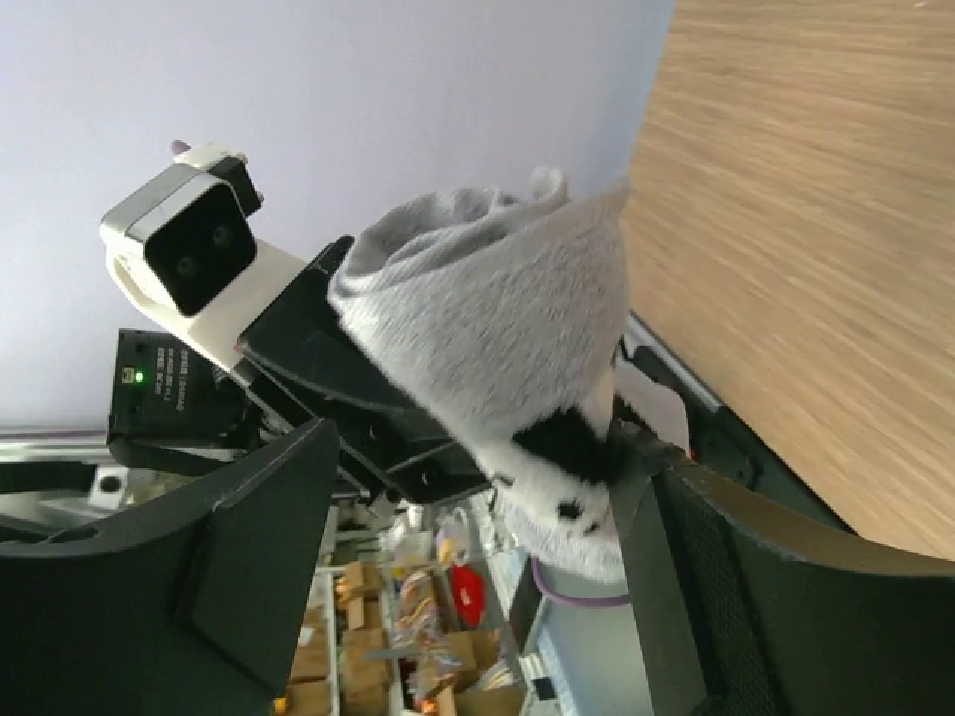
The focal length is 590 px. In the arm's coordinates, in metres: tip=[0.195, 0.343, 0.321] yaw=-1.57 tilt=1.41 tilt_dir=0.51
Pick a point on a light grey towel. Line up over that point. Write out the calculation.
Light grey towel: pixel (482, 297)
Going straight down, the gripper lands at: (468, 428)
Error right in the image ≈ 0.025 m
Error up in the image ≈ 0.028 m
Image right, in the arm's axes = (cos(yaw), sin(yaw)) = (cos(-1.57), sin(-1.57)) = (0.001, -1.000)
Image up, in the arm's axes = (-sin(yaw), cos(yaw)) = (1.000, 0.001)
Move = error right * image right + error up * image up = 0.025 * (0.001, -1.000) + 0.028 * (1.000, 0.001) = (0.028, -0.025) m
Goal = tip + move = (0.195, 0.343) + (0.028, -0.025) = (0.223, 0.318) m
Distance to move = sqrt(0.028^2 + (-0.025)^2) = 0.038 m
Lined up to begin with (within 0.02 m)? 0.038 >= 0.02, so no
